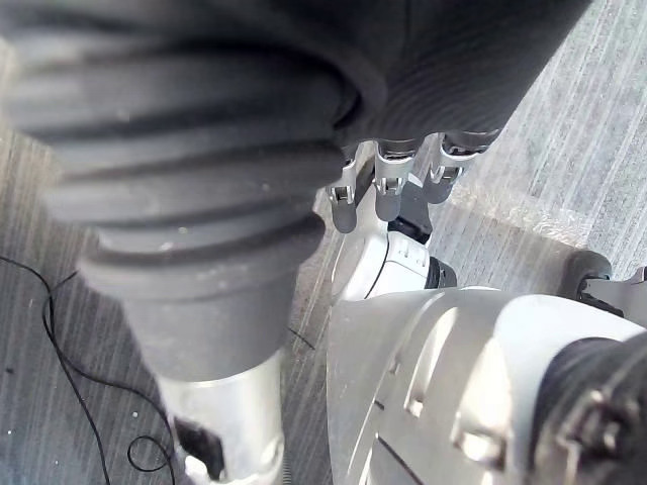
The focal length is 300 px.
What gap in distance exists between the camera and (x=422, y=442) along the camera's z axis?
3.46 inches

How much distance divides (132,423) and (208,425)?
820 millimetres

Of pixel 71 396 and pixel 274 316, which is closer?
pixel 274 316

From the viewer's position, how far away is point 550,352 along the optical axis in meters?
0.080

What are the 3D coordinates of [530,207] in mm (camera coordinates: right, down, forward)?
(366, -79, 522)

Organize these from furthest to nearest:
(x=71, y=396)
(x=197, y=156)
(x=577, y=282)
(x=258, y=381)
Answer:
(x=71, y=396) > (x=577, y=282) > (x=258, y=381) > (x=197, y=156)

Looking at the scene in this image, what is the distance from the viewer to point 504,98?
7.9cm

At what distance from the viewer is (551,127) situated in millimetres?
507

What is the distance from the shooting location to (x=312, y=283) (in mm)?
564

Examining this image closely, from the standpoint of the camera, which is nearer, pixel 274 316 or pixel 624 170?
pixel 274 316

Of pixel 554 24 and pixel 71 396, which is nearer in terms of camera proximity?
pixel 554 24

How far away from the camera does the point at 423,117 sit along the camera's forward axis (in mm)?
80

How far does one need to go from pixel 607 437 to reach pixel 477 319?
0.037 metres

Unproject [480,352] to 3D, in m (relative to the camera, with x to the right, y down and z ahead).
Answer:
(0.044, 0.026, 0.081)

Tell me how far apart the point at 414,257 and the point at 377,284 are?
5.1 cm

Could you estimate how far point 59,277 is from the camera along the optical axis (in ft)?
2.138

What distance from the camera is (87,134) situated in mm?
45

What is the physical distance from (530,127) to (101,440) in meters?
1.100

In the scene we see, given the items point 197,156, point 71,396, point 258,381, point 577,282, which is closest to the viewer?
point 197,156

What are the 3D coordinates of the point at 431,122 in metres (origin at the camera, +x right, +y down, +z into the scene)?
(0.031, -0.035, 0.082)

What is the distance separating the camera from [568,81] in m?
0.497

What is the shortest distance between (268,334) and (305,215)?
0.026 meters

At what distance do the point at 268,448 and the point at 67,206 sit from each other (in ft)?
0.239
